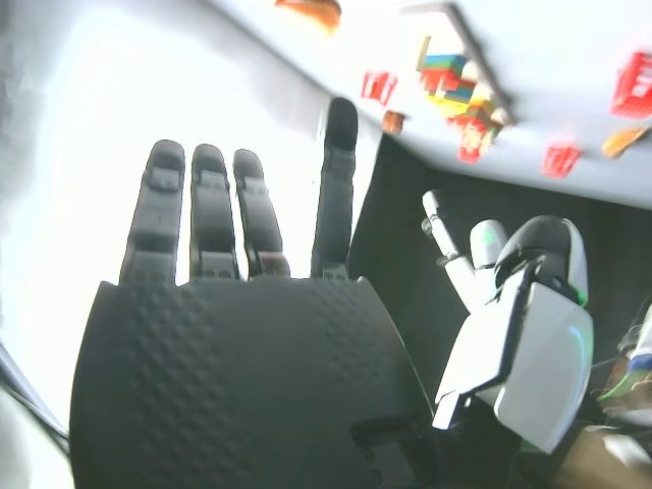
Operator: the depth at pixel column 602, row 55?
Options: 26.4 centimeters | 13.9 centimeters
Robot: 26.4 centimeters
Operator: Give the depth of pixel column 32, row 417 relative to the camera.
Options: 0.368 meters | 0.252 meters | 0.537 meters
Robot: 0.368 meters
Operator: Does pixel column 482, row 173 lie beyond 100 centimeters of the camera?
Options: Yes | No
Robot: No
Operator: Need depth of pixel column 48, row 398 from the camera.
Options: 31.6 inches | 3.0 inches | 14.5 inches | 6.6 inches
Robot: 14.5 inches
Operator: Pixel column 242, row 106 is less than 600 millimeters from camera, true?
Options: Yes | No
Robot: Yes
